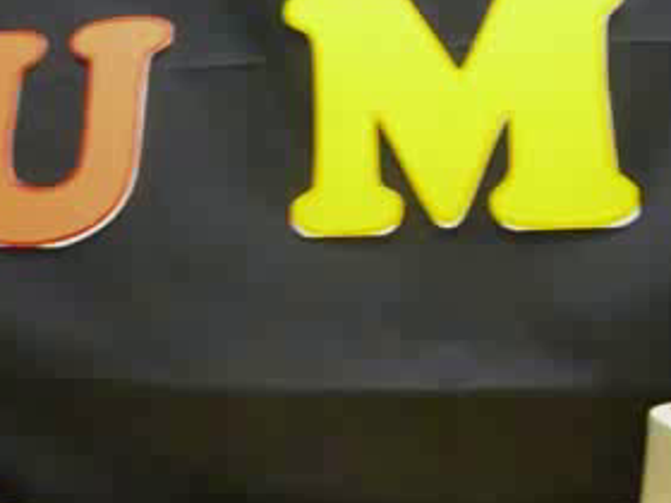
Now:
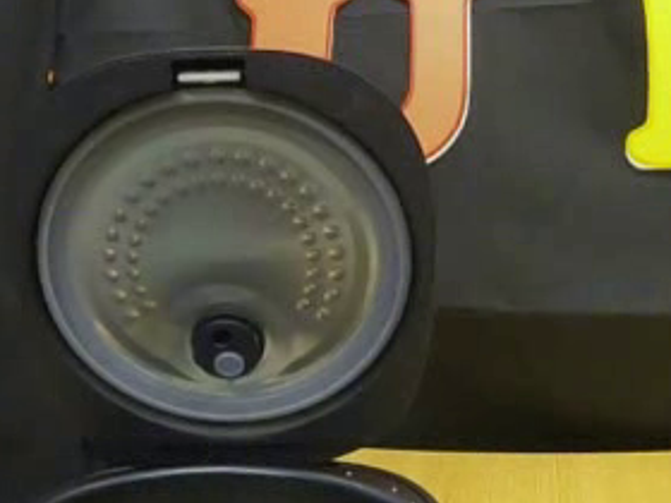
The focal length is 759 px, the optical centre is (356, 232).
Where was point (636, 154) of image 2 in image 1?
[302, 222]
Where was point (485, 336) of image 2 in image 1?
[151, 410]
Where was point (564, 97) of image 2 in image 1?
[234, 161]
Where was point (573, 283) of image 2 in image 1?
[233, 357]
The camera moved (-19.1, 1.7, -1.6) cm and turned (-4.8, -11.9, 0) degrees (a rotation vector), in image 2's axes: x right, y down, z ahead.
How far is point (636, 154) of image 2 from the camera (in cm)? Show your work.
Match in image 1: (302, 222)
Lens distortion: too large to triangulate
Estimated depth ≈ 73.2 cm
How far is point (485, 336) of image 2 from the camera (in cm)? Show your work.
Match in image 1: (151, 410)
Lens distortion: too large to triangulate
Estimated depth ≈ 79.1 cm
